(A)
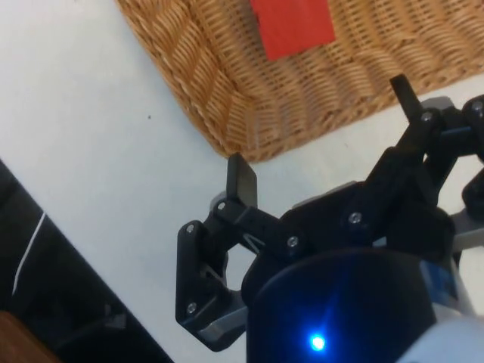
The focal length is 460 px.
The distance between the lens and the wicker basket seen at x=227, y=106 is 0.391 m.
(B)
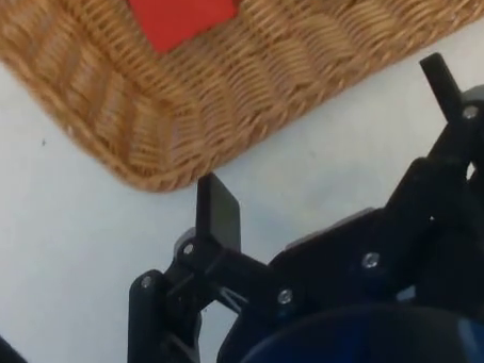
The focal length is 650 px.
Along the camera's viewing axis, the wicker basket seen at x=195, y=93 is 0.415 m out.
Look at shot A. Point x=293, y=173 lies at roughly 0.460 m from the camera.
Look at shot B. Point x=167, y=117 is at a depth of 0.420 m.
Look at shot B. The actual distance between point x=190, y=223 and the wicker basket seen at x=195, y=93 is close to 0.110 m.
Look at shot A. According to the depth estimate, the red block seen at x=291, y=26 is 0.315 m from the camera.
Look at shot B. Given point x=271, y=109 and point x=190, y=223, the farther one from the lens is point x=190, y=223.
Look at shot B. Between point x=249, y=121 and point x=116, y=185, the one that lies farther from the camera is point x=116, y=185.
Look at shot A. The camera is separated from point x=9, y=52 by 0.406 m.
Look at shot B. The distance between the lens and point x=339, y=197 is 0.458 m.
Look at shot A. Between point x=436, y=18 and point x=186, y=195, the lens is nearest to point x=436, y=18.
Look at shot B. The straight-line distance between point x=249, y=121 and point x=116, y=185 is 0.139 m.
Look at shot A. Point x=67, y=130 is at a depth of 0.446 m.
